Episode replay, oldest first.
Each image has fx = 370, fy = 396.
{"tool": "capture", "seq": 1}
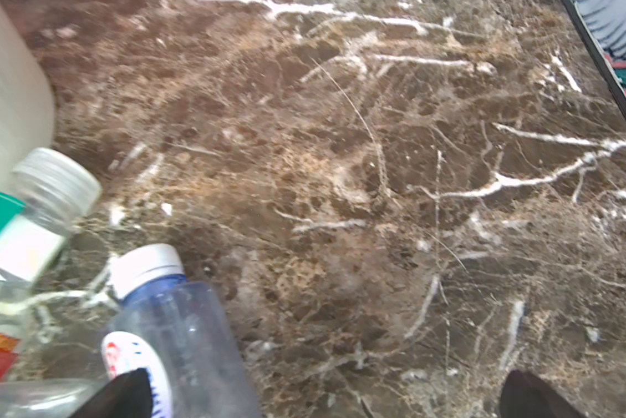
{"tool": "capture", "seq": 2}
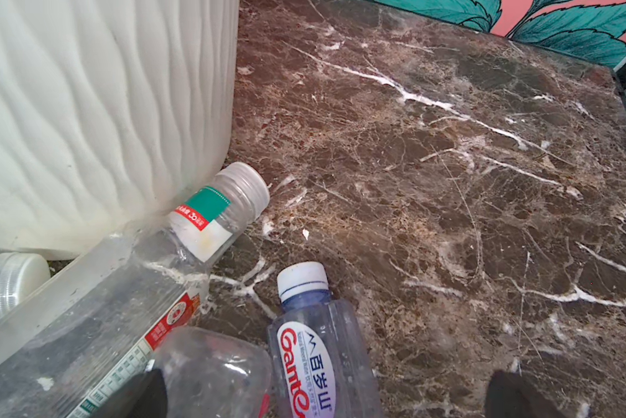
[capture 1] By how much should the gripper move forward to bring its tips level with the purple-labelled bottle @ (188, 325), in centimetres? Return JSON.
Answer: {"estimate_cm": 5.9}
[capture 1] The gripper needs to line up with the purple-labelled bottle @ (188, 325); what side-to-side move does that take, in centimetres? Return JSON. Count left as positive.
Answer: {"left_cm": 5.8}
